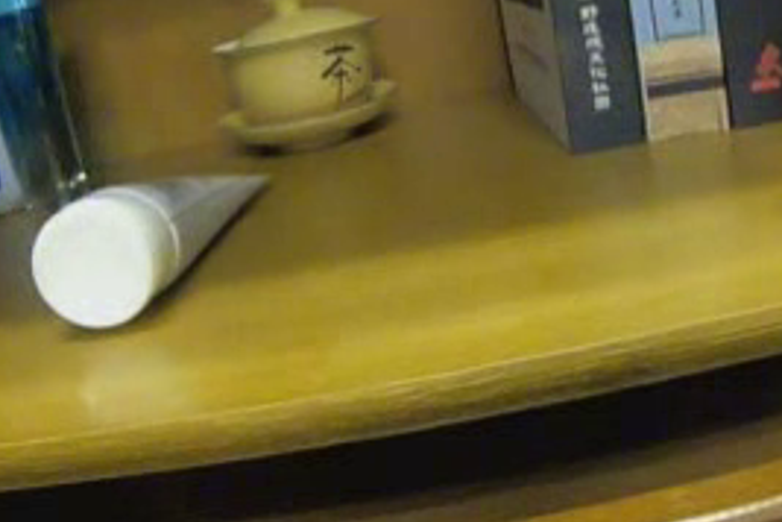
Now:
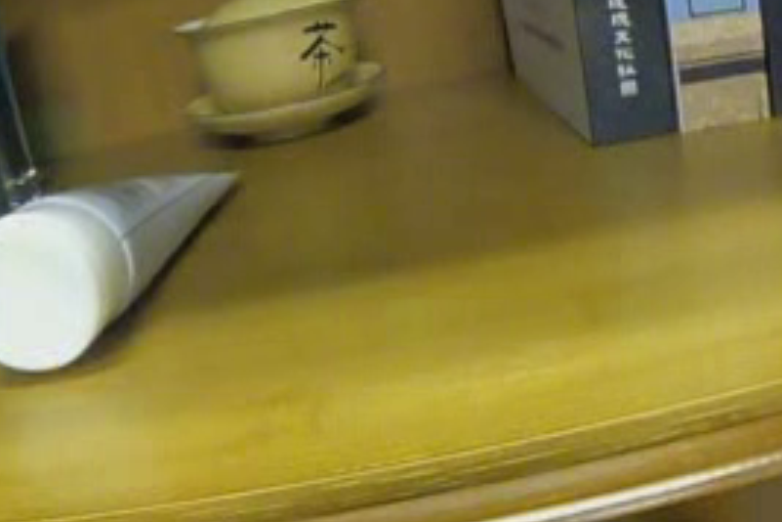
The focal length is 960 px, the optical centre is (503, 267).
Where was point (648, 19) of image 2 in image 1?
[619, 42]
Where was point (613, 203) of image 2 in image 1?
[589, 201]
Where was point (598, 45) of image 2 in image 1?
[575, 65]
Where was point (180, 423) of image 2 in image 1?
[216, 363]
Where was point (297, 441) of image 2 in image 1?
[309, 373]
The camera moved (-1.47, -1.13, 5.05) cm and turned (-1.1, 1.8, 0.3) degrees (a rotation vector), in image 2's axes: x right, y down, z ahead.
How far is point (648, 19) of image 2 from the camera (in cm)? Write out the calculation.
Same point in image 1: (619, 42)
Lens distortion: too large to triangulate
Depth ≈ 30.5 cm
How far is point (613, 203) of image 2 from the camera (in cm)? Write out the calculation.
Same point in image 1: (589, 201)
Lens distortion: too large to triangulate
Depth ≈ 26.5 cm
